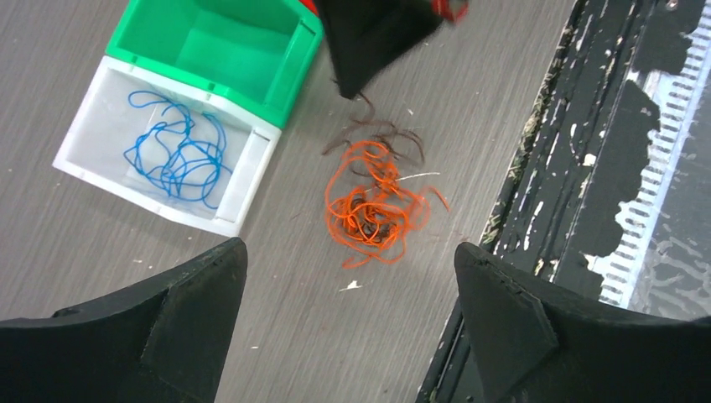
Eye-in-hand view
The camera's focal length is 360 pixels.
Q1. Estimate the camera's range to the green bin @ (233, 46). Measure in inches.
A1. Depth: 16.5in.

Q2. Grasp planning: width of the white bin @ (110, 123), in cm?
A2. Around 11.9cm, I'd say.

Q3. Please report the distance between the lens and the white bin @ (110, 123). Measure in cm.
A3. Close to 37.2cm.

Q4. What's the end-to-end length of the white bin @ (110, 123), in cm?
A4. About 18.7cm.

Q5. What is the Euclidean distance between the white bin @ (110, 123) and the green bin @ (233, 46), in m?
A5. 0.158m or so.

